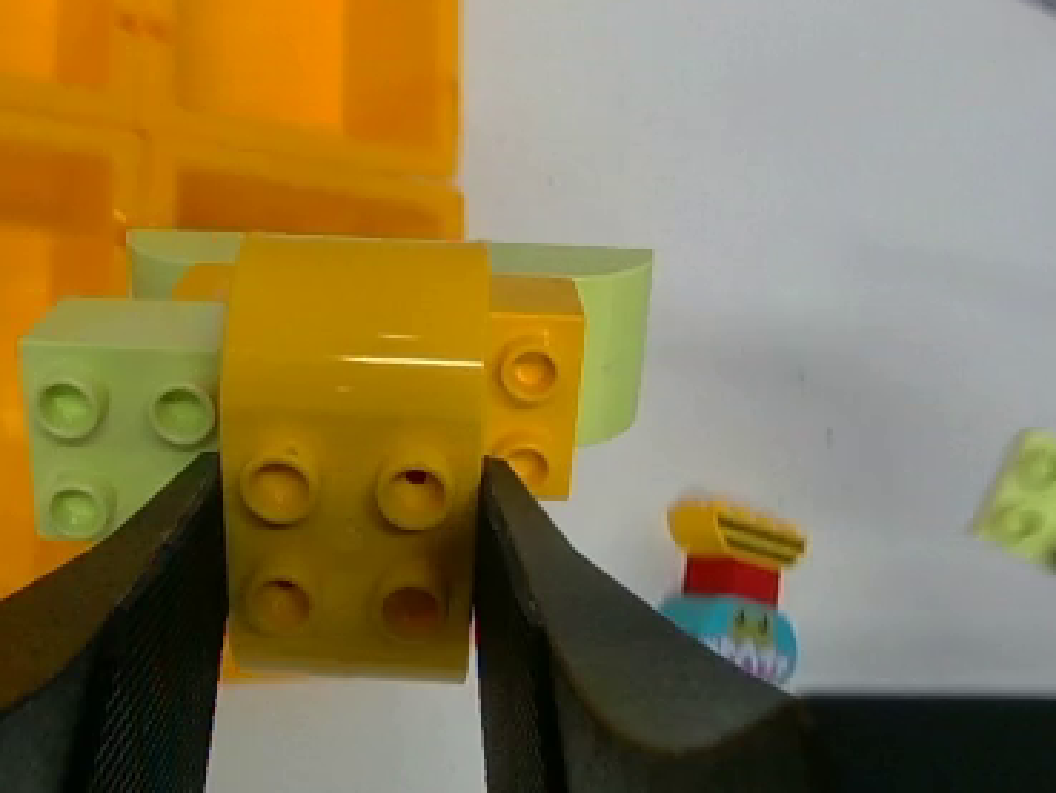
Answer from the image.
Asked which side of the yellow lego at x=359, y=336 the lime green studded brick at x=1051, y=493 is on, which answer would be the truth, left or right?
right
If a cloth were dragged sideways across the view toward the right, which would be the final one it met, the yellow lego at x=359, y=336 or the lime green studded brick at x=1051, y=493?
the lime green studded brick
